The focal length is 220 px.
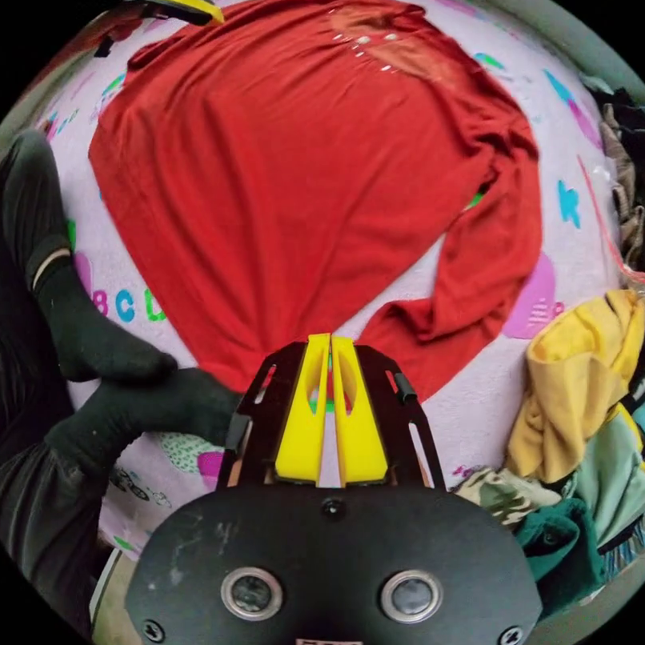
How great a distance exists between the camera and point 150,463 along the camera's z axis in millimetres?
270

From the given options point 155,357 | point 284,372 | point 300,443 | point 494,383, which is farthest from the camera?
point 494,383

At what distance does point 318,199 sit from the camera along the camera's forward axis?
19.6 centimetres

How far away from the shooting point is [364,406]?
77 mm

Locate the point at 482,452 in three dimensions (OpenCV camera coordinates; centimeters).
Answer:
(25.7, 20.8, 26.8)

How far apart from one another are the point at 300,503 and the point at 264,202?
8.90 inches

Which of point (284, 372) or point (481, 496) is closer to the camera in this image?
point (284, 372)

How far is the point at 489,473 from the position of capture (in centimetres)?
24.1

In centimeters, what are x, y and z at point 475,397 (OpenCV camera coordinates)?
(20.3, 9.7, 24.5)

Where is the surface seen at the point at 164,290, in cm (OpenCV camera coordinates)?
(-17.4, -3.6, 21.2)

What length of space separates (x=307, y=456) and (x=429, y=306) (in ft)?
0.643

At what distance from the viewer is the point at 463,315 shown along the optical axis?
0.208m

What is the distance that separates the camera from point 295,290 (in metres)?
0.214

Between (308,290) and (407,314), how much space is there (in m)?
0.102

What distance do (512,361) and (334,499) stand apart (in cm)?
32.1

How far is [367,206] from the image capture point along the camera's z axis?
0.645 ft

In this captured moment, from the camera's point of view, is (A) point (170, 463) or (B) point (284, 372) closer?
(B) point (284, 372)

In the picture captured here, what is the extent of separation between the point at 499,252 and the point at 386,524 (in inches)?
11.29

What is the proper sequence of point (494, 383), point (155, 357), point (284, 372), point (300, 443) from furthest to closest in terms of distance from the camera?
point (494, 383) → point (155, 357) → point (284, 372) → point (300, 443)

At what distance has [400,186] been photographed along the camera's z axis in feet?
0.628

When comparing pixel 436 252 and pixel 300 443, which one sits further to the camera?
pixel 436 252

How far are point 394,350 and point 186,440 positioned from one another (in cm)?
30.1

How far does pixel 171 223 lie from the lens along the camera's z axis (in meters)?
0.198
